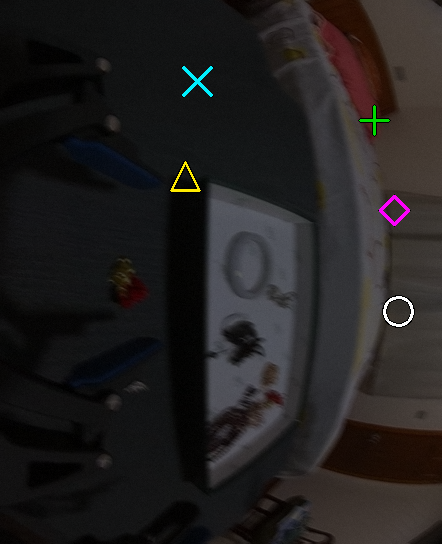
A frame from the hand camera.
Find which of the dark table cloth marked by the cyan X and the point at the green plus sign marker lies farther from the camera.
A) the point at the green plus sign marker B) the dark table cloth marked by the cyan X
A

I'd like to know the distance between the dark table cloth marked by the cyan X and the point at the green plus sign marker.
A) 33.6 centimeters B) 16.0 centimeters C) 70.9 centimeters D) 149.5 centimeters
D

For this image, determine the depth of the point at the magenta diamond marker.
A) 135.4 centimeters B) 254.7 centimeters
A

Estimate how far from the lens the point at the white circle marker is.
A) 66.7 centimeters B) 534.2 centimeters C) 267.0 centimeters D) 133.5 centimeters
D

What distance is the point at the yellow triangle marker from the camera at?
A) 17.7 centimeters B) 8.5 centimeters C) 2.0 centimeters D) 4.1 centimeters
A

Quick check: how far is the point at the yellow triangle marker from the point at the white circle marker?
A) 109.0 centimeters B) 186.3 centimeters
B

